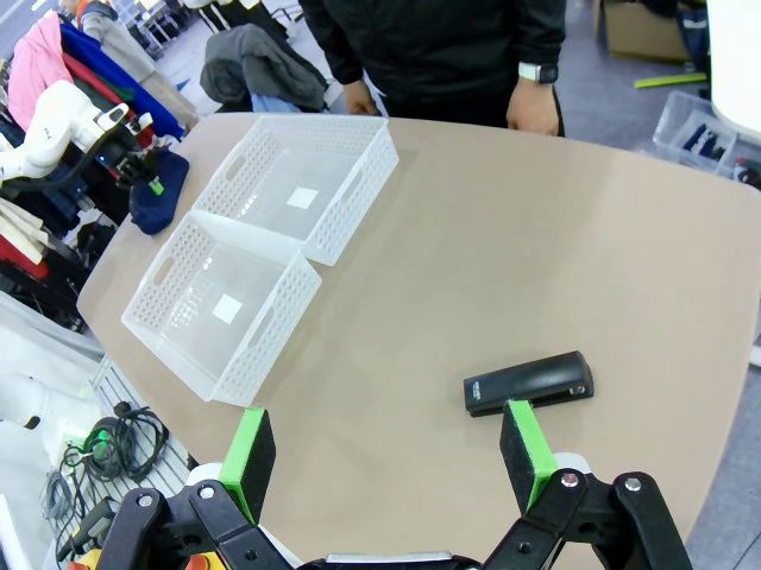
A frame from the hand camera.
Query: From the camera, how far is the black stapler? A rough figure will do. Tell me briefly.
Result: It's 13 inches away.
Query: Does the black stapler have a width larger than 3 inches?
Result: No
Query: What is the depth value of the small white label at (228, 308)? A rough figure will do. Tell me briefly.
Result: Depth: 24 inches.
